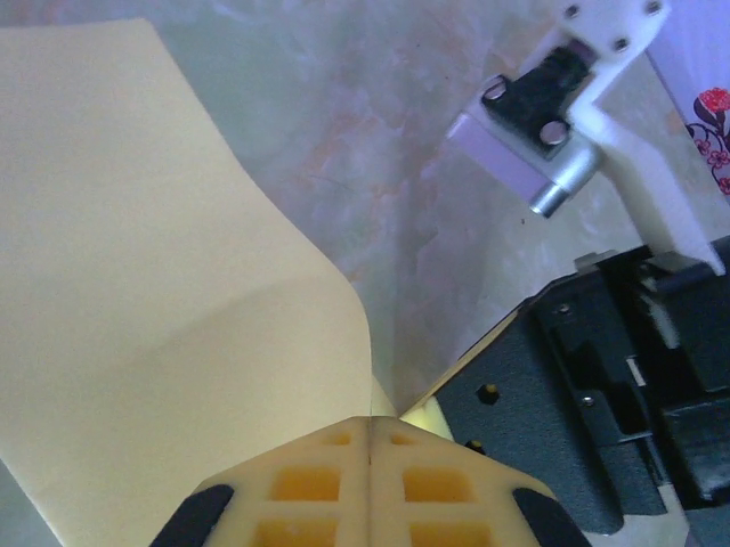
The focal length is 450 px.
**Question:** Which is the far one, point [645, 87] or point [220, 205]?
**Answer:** point [645, 87]

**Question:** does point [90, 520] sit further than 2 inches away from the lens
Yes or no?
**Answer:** yes

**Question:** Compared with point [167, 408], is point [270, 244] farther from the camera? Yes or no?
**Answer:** yes

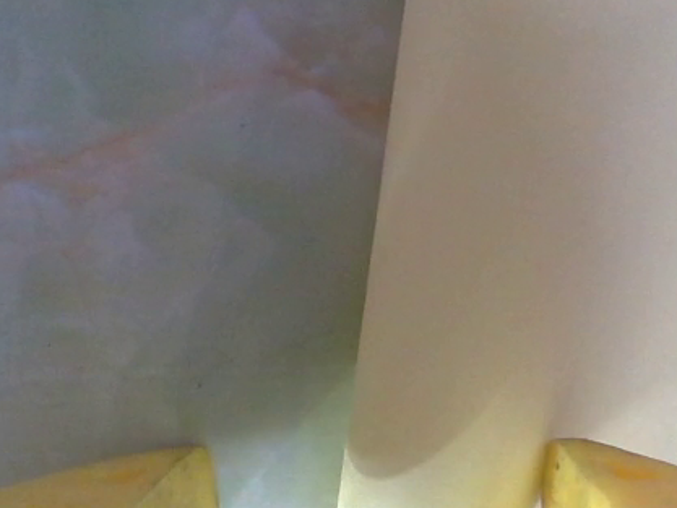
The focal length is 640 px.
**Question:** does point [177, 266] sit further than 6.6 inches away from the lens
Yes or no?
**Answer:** no

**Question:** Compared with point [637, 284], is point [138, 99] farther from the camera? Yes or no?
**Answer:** no

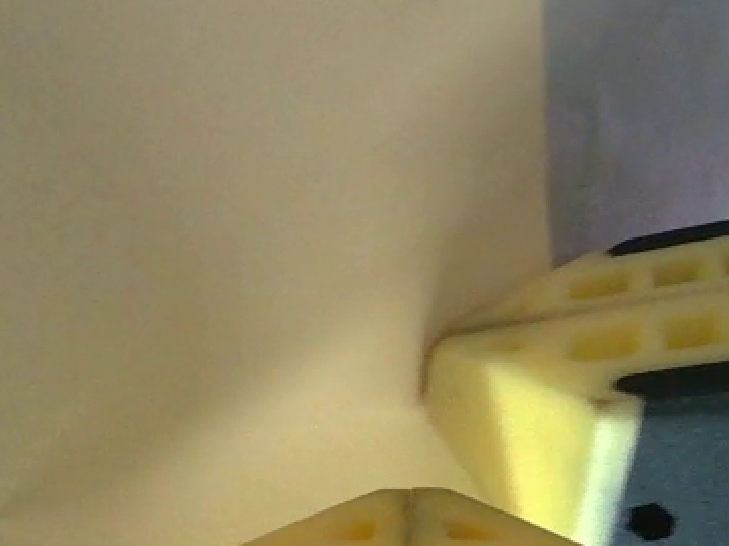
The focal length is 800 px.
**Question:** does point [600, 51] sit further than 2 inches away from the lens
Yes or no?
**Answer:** yes

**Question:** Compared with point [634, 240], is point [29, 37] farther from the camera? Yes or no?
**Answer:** no

